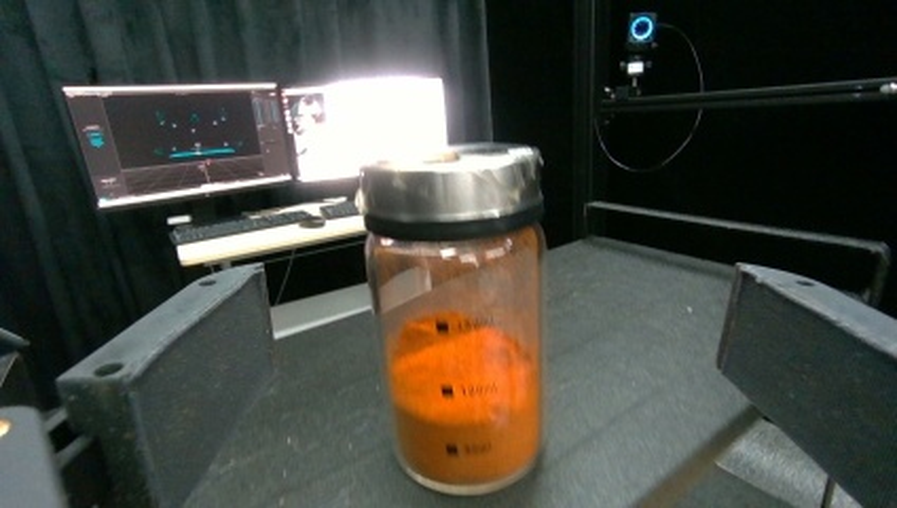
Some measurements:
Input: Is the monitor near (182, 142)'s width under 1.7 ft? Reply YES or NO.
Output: YES
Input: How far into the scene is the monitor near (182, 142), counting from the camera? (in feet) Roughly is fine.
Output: about 5 ft
